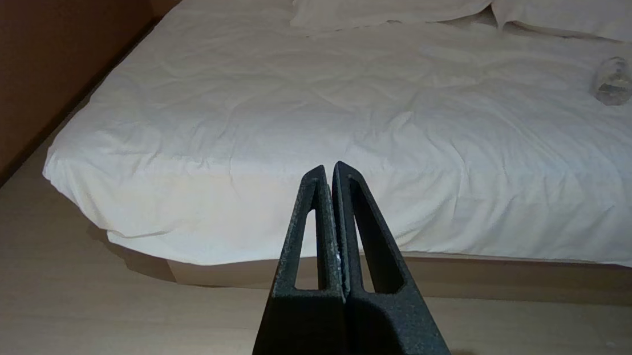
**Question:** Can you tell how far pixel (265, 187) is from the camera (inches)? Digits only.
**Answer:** 28.7

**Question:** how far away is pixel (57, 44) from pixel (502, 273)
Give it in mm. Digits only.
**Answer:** 2089

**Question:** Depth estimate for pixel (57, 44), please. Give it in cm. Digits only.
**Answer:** 174.0

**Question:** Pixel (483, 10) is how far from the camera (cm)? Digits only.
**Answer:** 122.0

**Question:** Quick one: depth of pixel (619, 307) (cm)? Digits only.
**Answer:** 109.1

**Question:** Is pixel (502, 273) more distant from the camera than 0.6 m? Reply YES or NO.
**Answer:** YES

